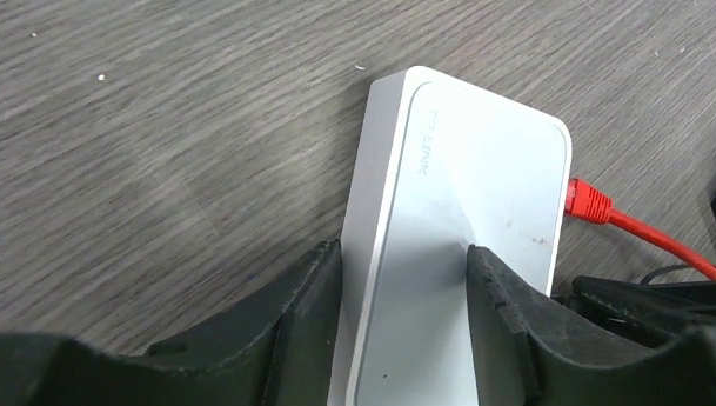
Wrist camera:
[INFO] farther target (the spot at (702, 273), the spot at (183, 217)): The spot at (702, 273)
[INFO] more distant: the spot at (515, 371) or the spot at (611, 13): The spot at (611, 13)
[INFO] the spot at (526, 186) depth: 6.1 in
